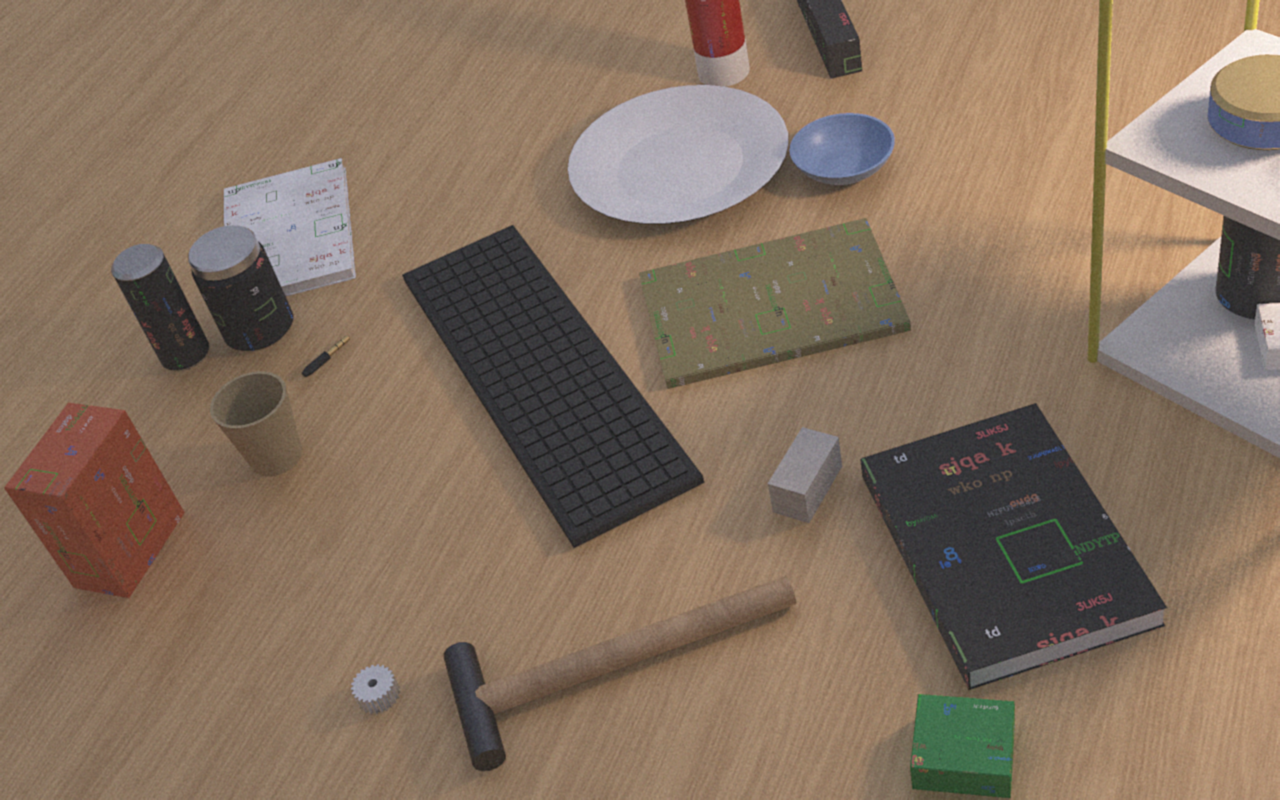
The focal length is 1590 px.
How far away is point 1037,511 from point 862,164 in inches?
20.45

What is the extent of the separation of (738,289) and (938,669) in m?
0.476

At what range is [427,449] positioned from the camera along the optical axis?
1.498 metres

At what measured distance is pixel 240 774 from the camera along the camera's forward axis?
1278 mm

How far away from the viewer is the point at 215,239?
1.596 meters

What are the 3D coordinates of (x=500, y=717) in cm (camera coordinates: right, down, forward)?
(-11.1, 25.4, 127.2)

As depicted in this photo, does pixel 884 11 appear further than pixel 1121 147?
Yes

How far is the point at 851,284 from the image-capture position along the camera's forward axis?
1537 millimetres

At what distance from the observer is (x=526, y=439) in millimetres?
1460

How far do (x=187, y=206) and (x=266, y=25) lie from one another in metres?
0.376

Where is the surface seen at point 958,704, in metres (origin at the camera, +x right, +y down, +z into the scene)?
(0.234, 0.224, 1.171)

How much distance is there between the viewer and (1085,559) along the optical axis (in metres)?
1.250

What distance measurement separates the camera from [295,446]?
1505 millimetres

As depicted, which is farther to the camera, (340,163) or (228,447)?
(340,163)

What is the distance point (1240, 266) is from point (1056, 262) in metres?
0.196

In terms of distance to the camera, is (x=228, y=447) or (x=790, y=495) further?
(x=228, y=447)

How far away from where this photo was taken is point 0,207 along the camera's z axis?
1913 millimetres
